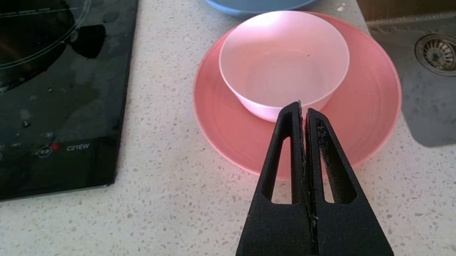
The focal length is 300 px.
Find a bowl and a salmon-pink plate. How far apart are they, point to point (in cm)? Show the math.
Bowl: pixel (283, 55), depth: about 30.6 cm
Salmon-pink plate: pixel (361, 110), depth: about 27.0 cm
Difference across the image: about 9.0 cm
Depth difference = 30.6 - 27.0 = 3.6 cm
Straight-line distance = sqrt(difference across the image^2 + depth difference^2) = sqrt(9.0^2 + 3.6^2) = 9.7 cm
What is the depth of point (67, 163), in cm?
26.3
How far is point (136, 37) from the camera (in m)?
0.342
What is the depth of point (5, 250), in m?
0.234
